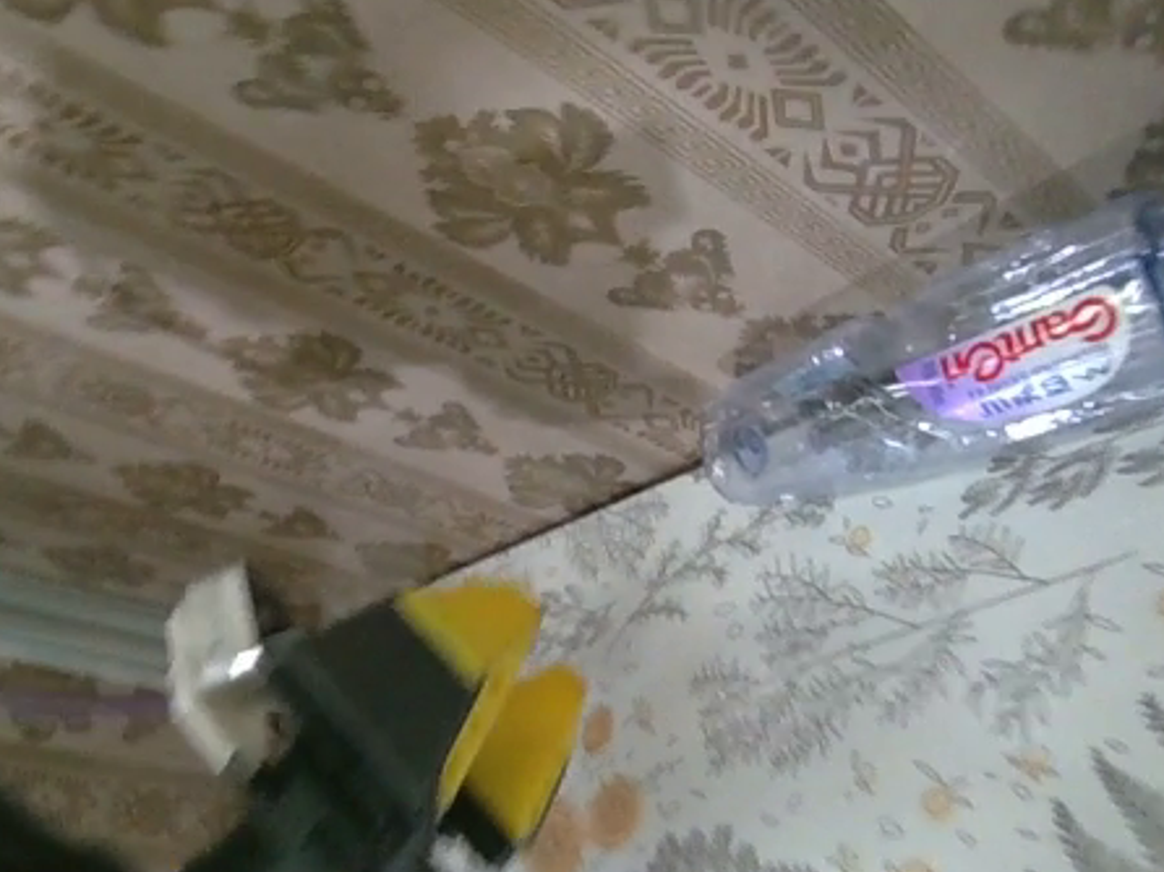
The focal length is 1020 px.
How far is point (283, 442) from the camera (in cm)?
46.2
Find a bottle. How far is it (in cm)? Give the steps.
Pixel: (982, 364)
Edge pixels: (982, 261), (1052, 435)
Span in the image = √((1052 − 982)² + (435 − 261)²) = 188 px
Physical span ≈ 5.4 cm
Depth = focal length × physical span ÷ span in the image = 1020 × 5.4 ÷ 188 = 29.3 cm
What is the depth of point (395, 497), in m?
0.508
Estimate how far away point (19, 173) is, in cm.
31.1
